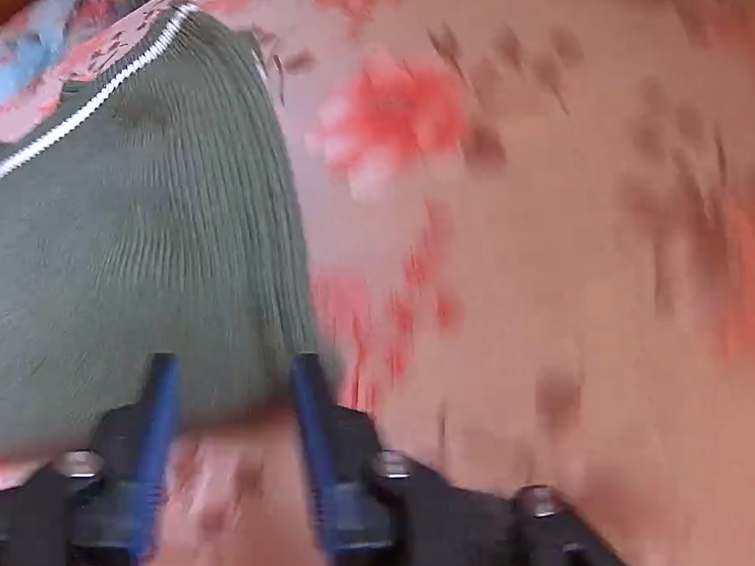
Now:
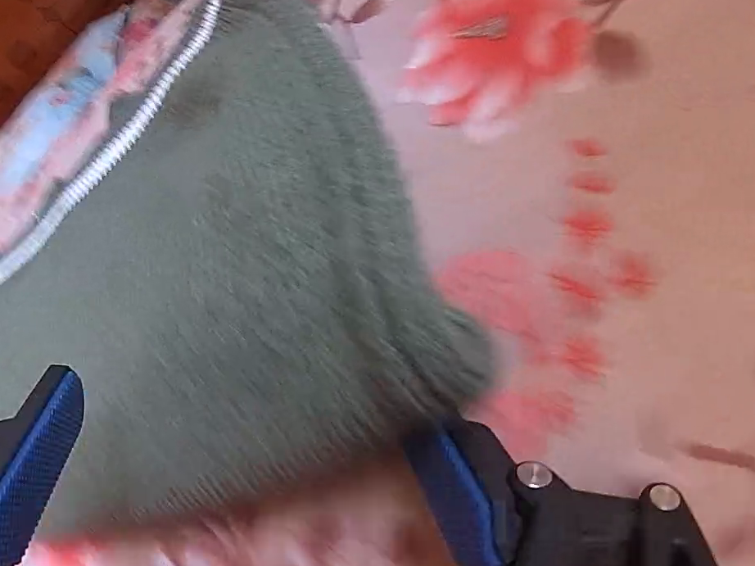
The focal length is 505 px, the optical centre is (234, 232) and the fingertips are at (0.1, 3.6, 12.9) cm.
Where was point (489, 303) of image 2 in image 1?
[339, 315]
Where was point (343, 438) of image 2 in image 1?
[233, 403]
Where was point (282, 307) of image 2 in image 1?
[198, 302]
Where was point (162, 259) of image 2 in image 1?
[91, 238]
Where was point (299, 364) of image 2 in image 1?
[209, 347]
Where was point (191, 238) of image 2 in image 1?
[121, 226]
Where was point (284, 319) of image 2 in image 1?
[199, 312]
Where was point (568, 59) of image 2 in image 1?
[445, 144]
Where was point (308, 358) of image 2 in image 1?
[217, 344]
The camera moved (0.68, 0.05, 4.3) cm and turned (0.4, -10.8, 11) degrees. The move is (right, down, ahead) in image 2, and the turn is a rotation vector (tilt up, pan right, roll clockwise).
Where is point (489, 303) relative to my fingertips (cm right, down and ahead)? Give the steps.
In image 1: (339, 315)
Lens distortion: too large to triangulate
Depth by eye ≈ 11.4 cm
Right of the camera ≈ 6.4 cm
Down from the camera ≈ 1.8 cm
From the fingertips = (right, down, depth) − fingertips = (6.4, 1.8, 11.4) − (0.1, 3.6, 12.9) = (6.3, -1.8, -1.5) cm
Is that point where the fingertips would close? no
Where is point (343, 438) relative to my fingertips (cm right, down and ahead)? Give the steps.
In image 1: (233, 403)
Lens distortion: too large to triangulate
Depth by eye ≈ 12.1 cm
Right of the camera ≈ 2.8 cm
Down from the camera ≈ 5.3 cm
From the fingertips = (right, down, depth) − fingertips = (2.8, 5.3, 12.1) − (0.1, 3.6, 12.9) = (2.7, 1.7, -0.8) cm
Is that point where the fingertips would close? maybe
